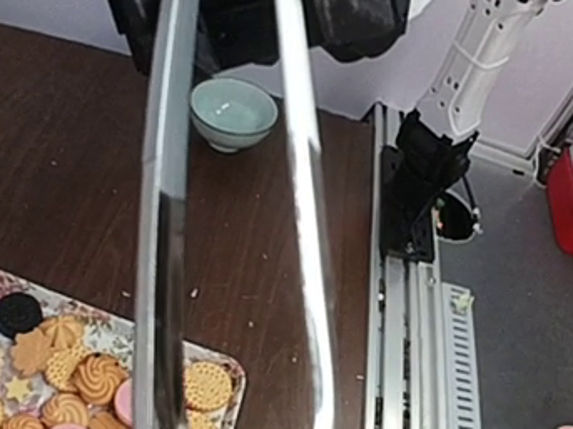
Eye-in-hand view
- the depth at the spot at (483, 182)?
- about 81.1 cm
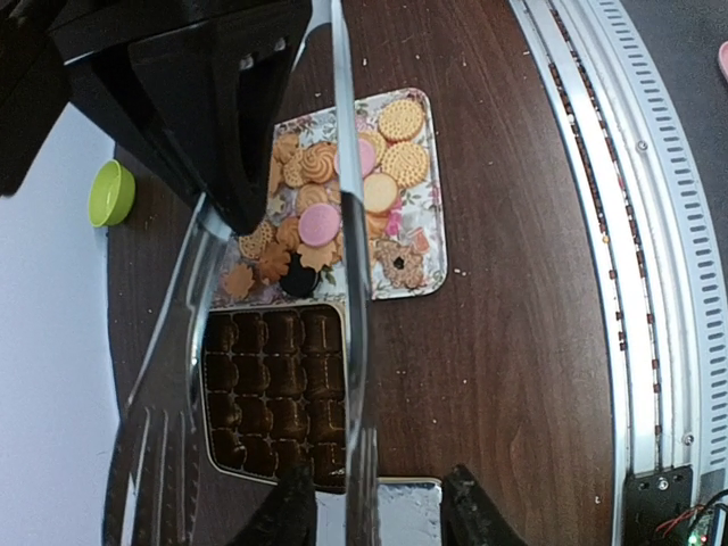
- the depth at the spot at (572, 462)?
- about 29.3 cm
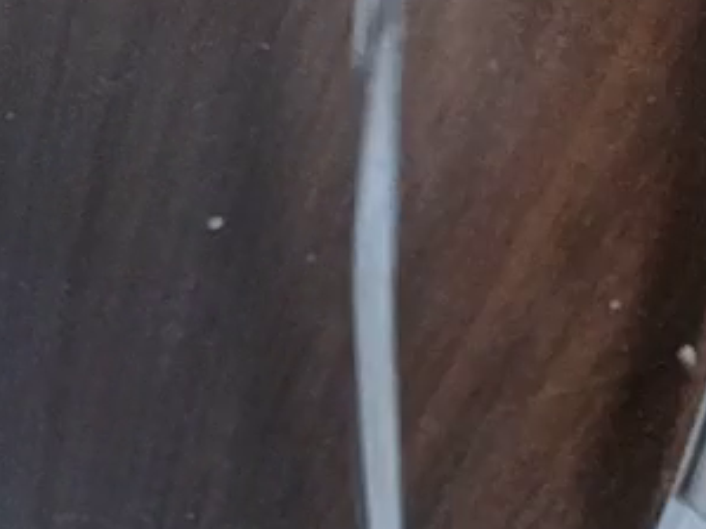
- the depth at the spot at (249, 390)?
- about 14.6 cm
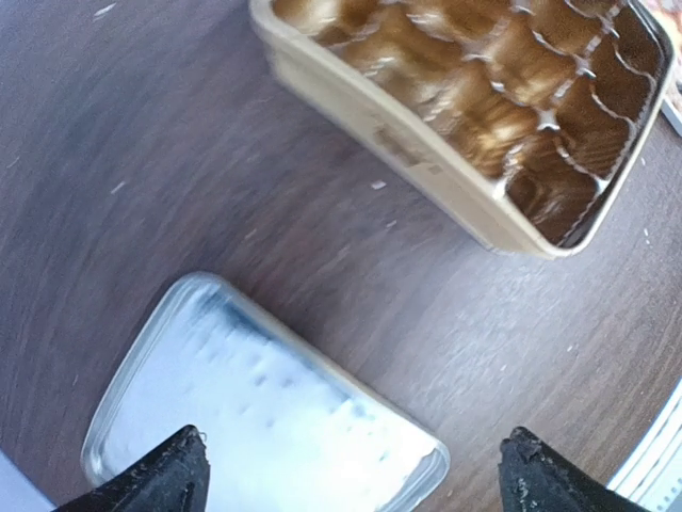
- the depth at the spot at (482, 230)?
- about 17.3 cm
